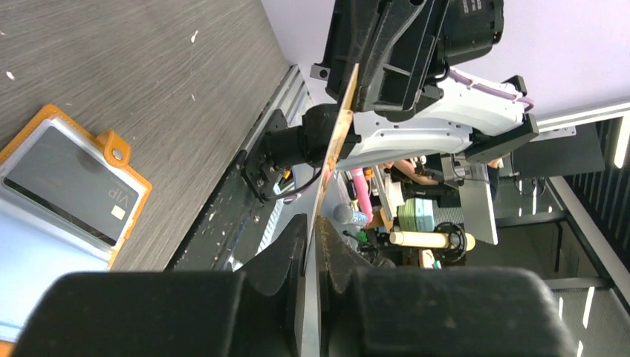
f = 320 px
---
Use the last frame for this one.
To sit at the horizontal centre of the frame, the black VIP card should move right.
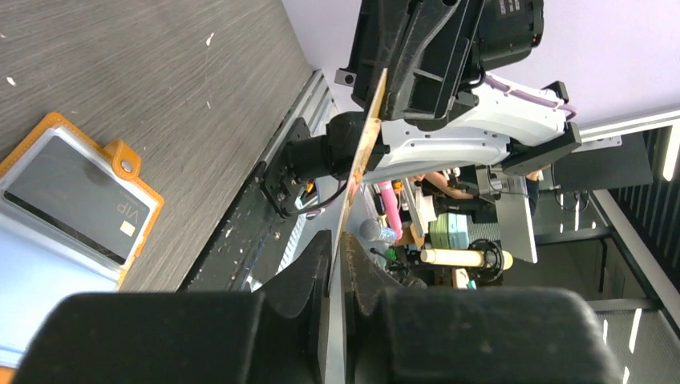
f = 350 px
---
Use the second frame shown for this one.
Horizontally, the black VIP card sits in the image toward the left.
